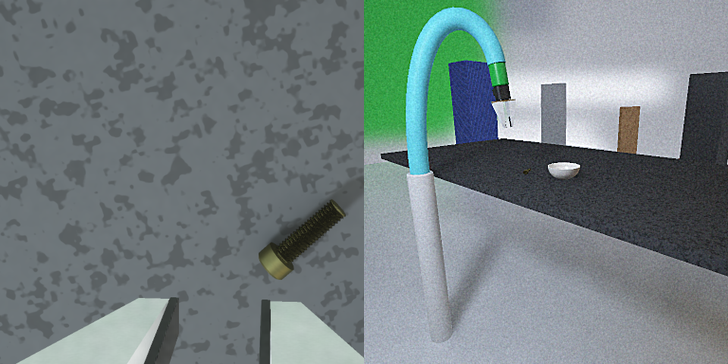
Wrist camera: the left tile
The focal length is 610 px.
<question>hmm, the bolt... left of my hand or right? Tell me briefly.</question>
<answer>Hmm, right.</answer>
<question>Along the approach axis only, how far from the fingertips to the bolt? Tell me briefly.</question>
<answer>Around 16.9 cm forward.</answer>
